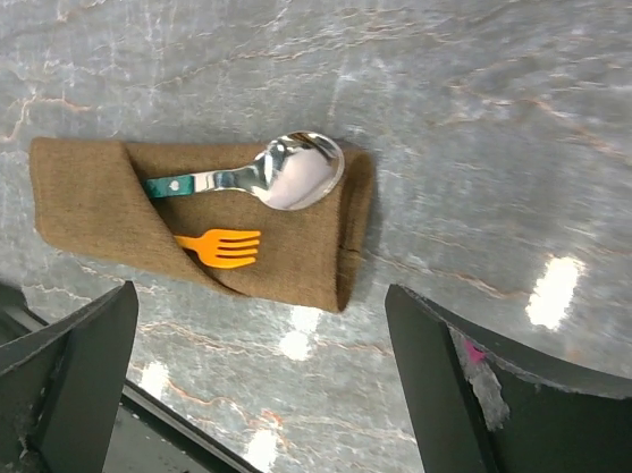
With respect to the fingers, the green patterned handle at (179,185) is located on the left.
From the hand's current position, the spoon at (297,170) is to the right.
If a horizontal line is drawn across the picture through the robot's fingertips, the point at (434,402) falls below it.
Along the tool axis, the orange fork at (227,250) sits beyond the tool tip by 8 cm.
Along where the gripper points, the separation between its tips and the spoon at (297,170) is 9 cm.
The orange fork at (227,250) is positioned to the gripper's left.
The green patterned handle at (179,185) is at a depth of 27 cm.
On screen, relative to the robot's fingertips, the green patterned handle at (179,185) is higher.
